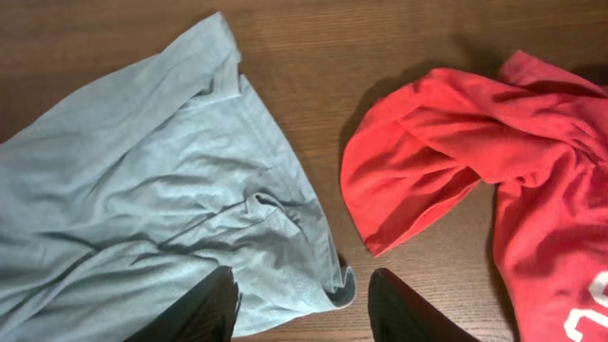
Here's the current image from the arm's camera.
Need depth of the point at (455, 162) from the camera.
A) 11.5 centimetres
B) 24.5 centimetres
B

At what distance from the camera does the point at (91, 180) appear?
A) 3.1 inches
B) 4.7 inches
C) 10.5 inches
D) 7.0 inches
C

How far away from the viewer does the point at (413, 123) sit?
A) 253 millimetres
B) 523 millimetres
A

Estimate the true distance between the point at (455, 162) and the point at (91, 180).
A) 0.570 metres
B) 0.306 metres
B

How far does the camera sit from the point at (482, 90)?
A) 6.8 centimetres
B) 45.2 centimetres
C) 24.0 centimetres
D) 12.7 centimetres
C

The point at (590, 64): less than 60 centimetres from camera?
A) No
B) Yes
B

